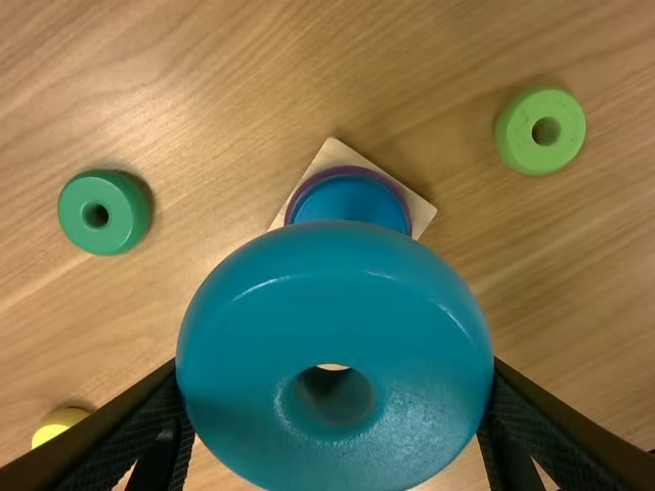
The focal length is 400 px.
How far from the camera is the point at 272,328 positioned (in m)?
0.070

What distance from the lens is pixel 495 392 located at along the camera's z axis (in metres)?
0.073

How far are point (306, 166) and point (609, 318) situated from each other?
9.61 inches

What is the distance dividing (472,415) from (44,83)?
0.317 m

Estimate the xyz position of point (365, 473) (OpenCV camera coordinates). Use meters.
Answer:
(0.007, 0.046, 0.080)

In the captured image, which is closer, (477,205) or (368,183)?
(368,183)

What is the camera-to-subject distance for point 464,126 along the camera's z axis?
0.859 feet

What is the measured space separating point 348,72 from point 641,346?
288mm

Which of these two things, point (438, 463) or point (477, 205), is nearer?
point (438, 463)

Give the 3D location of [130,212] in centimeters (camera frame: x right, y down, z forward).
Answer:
(-13.0, -2.0, 25.9)

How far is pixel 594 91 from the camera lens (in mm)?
255

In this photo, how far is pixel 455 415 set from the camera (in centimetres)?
7.4

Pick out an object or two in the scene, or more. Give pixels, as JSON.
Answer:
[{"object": "light blue ring", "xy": [246, 358]}]

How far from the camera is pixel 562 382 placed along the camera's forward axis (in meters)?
0.299

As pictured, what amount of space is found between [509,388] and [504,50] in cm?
24.7

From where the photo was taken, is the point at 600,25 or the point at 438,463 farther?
the point at 600,25

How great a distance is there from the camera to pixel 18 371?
307mm

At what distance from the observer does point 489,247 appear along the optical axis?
27.9 cm
